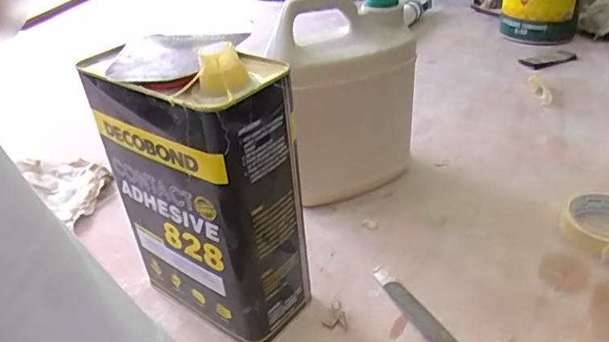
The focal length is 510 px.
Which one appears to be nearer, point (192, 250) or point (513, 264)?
point (192, 250)

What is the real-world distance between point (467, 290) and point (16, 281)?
414mm

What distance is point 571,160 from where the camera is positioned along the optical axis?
70.8cm

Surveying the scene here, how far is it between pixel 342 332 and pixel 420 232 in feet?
0.595

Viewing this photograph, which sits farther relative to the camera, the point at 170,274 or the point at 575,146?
the point at 575,146

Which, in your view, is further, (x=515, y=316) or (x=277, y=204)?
(x=515, y=316)

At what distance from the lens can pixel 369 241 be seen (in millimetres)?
586

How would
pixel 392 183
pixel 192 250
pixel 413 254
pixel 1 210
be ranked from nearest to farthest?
1. pixel 1 210
2. pixel 192 250
3. pixel 413 254
4. pixel 392 183

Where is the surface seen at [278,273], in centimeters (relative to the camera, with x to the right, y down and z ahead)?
(-2.2, 8.9, 44.4)

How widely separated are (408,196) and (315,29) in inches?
9.64

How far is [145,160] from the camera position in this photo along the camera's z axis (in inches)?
16.24

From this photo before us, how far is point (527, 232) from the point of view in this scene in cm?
56.7

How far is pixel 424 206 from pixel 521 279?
169mm

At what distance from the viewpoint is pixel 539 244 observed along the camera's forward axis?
543 millimetres

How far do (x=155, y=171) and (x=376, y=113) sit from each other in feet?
0.956

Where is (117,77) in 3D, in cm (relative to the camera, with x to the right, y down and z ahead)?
(-14.3, -7.2, 39.7)

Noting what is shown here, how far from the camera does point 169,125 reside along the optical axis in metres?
0.369

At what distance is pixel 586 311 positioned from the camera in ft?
1.554

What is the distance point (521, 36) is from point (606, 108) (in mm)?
372

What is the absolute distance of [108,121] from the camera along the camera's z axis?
42.3cm

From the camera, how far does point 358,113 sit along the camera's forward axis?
1.974ft

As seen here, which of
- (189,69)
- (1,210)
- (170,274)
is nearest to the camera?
(1,210)

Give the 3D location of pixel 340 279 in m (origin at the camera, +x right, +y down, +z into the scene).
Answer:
(0.038, 0.116, 0.542)
